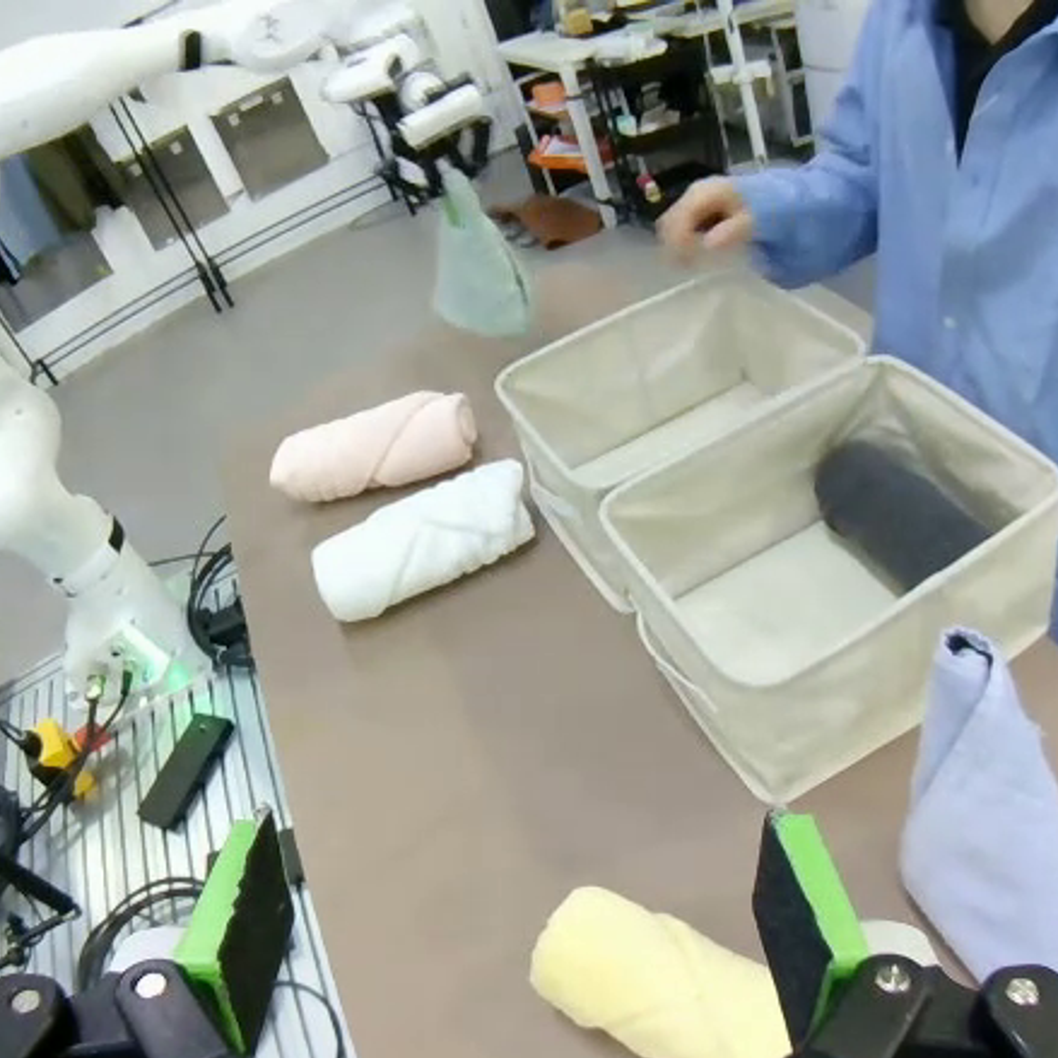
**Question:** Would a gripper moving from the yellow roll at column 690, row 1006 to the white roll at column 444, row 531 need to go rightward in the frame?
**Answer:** No

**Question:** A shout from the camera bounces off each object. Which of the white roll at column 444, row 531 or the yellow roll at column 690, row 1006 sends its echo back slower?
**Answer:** The white roll

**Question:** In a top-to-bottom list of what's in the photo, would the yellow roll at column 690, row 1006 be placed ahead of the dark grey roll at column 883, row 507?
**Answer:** No

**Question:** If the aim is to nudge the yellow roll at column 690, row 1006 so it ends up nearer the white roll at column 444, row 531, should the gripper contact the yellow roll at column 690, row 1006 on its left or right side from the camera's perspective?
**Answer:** Right

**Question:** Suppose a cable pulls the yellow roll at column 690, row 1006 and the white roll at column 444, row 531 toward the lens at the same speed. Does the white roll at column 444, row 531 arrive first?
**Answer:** No

